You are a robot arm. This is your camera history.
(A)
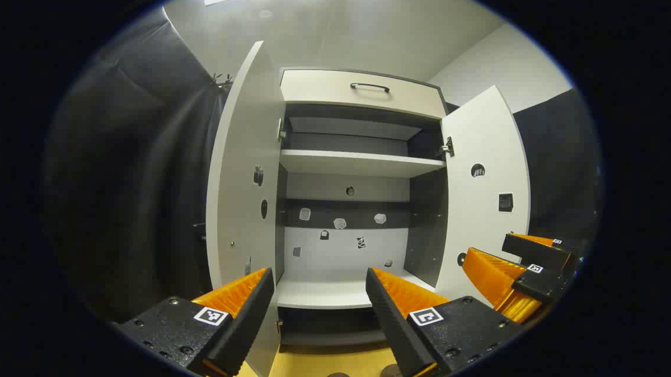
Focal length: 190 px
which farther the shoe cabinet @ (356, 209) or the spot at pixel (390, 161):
shoe cabinet @ (356, 209)
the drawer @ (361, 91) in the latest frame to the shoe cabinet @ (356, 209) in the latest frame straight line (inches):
18.2
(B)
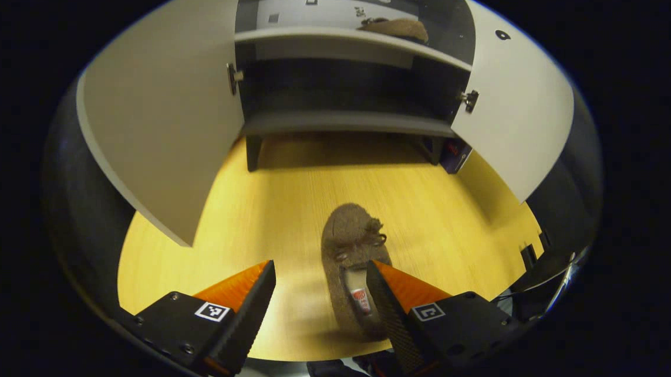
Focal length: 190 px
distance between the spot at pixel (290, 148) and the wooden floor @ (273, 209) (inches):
8.7
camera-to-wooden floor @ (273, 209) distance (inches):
13.6
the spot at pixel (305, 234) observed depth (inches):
12.5
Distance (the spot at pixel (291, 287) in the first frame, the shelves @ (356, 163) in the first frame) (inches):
18.8
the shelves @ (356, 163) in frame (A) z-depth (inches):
20.4
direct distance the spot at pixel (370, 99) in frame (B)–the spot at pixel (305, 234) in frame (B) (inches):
16.2
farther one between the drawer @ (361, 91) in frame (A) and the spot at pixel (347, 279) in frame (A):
spot at pixel (347, 279) in frame (A)
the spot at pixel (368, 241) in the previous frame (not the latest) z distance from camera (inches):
27.3
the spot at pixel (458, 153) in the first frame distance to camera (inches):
16.3
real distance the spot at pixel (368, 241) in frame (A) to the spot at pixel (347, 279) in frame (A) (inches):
7.2
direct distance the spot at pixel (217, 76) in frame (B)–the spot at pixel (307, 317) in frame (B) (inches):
15.9
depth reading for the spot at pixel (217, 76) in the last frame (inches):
6.5
